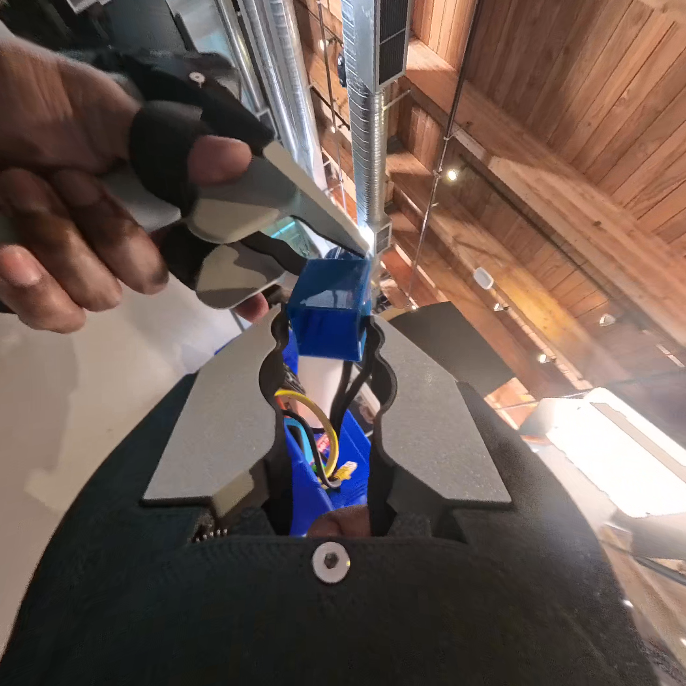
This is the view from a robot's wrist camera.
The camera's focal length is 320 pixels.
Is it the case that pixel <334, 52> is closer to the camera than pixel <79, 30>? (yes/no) no
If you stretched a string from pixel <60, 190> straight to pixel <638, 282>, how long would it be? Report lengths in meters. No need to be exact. around 3.1 m
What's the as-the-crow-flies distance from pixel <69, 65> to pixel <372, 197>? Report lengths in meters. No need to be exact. around 4.4 m
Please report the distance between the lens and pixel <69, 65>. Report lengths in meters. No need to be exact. around 0.1 m
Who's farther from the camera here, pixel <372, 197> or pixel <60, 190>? pixel <372, 197>
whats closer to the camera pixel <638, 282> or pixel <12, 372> pixel <12, 372>
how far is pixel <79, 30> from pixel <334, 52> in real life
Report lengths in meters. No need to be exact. around 2.9 m
